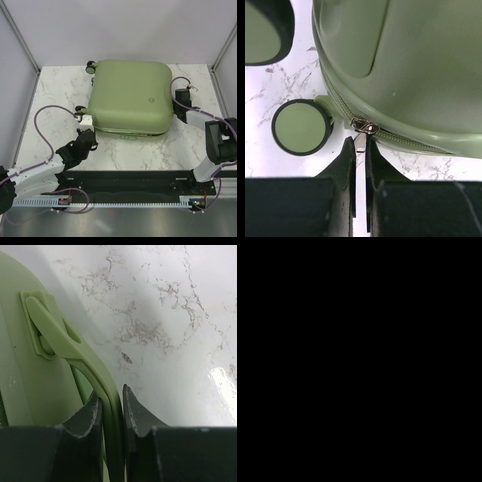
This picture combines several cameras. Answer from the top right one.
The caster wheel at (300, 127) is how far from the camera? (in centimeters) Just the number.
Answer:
19.2
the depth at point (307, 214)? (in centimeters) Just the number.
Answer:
3.1
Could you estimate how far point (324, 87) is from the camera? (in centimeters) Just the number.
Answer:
24.7
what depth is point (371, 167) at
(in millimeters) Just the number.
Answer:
90
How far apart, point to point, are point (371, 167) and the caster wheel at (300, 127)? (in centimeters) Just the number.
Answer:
12.3
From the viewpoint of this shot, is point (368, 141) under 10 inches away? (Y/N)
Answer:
Y
